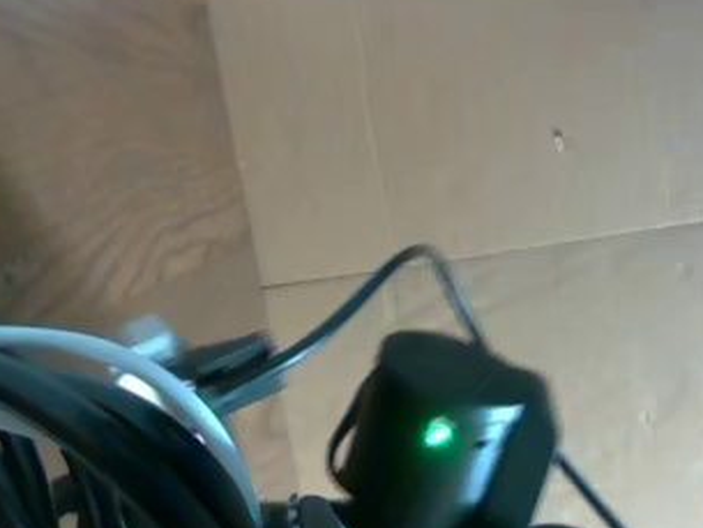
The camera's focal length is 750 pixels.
Estimate depth: the point at (38, 280). (Unit: m) 0.468
How far would I have to move to get from the point at (579, 409) to the point seen at (621, 88) in a straight line? (Unit: m) 0.357
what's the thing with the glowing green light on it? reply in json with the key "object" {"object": "black boxy electronic device, possibly a power adapter"}
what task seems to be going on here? it's not clear from this one photo, though it may have something to do with the cables or the plugged-in looking device.
How far is the point at (690, 231) from the point at (38, 280)? (Unit: m) 0.677
Where along the depth axis is the point at (247, 26), counting from the camera? (Unit: m) 0.890
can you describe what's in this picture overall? a bunch of cables and a black device with a lit indicator sit in the lower part of the view. behind them are flat tan and brown panels with visible seams, and one panel on the left has a wood grain. the picture is a bit blurry.
